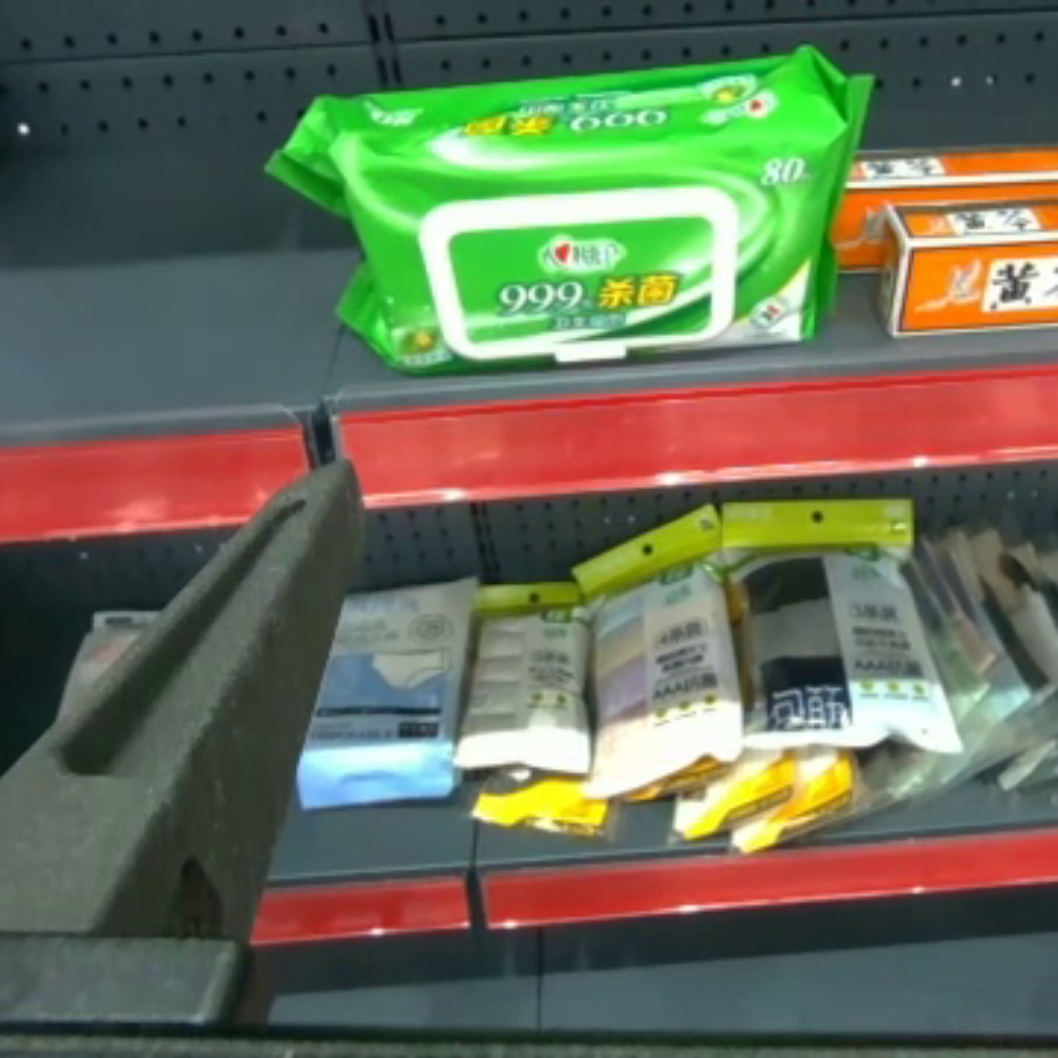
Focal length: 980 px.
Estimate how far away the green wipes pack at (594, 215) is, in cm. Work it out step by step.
Actual size: about 17.5 cm
Edge pixels: (358, 240), (841, 190)
Apparent size = sqrt((841 - 358)^2 + (240 - 190)^2) = 486 px
Distance from the camera = focal length * actual size / apparent size = 980 * 17.5 / 486 = 35.3 cm
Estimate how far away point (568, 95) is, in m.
0.367
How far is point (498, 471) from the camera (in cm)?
39.9
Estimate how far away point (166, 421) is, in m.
0.394
